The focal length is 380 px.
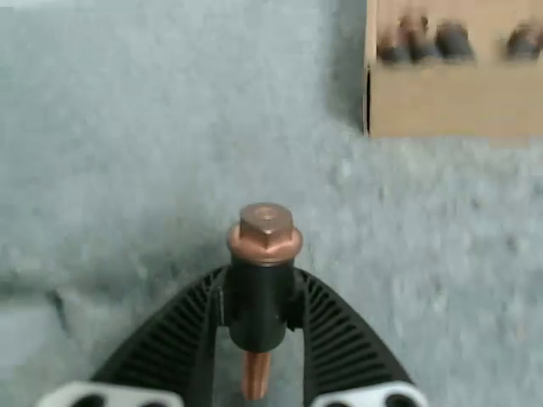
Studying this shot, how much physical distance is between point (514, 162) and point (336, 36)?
6.17 inches

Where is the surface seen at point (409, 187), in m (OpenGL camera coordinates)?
(0.068, 0.009, -0.203)

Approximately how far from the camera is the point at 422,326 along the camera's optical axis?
16.5 centimetres

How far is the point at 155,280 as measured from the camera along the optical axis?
0.661 ft

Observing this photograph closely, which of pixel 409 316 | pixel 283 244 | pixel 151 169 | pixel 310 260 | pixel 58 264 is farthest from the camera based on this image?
pixel 151 169

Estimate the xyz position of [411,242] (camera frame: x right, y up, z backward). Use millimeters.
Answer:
(63, -19, -186)

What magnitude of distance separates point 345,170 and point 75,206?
0.168m

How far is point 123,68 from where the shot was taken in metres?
0.316

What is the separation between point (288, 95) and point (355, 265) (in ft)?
0.433

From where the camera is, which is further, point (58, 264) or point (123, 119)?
point (123, 119)

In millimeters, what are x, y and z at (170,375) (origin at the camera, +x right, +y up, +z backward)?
(-23, -36, -81)

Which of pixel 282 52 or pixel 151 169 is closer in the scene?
pixel 151 169

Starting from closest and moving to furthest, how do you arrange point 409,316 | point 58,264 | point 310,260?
point 409,316 < point 310,260 < point 58,264

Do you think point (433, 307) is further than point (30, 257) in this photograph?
No

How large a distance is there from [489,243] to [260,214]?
0.408 ft

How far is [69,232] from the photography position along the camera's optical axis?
0.230 meters

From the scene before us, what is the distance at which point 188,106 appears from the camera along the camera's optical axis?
0.899ft

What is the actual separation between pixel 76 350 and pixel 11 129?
0.203m

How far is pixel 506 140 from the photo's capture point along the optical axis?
20.8 centimetres

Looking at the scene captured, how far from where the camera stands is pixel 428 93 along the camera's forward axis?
0.193m

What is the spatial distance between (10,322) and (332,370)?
19.7 cm

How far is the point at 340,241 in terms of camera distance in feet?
0.634

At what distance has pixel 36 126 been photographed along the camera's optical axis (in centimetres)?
29.5
